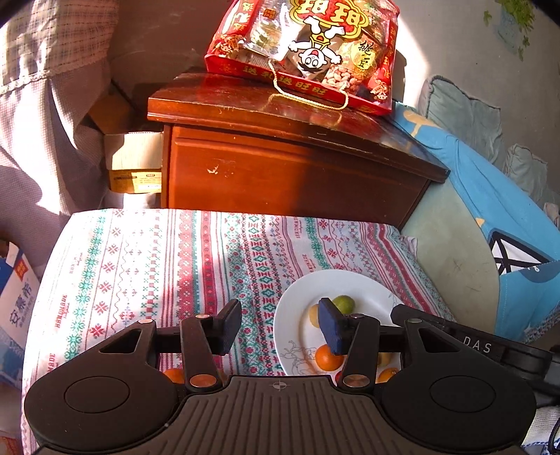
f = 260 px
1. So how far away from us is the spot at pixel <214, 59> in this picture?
Around 0.397 meters.
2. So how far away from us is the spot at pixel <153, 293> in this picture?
Around 0.264 meters.
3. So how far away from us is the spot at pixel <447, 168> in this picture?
Around 0.400 meters.
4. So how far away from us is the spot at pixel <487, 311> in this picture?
Around 0.300 meters.
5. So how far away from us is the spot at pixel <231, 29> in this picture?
Around 0.369 meters.
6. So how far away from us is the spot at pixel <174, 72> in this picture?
Around 0.552 meters.
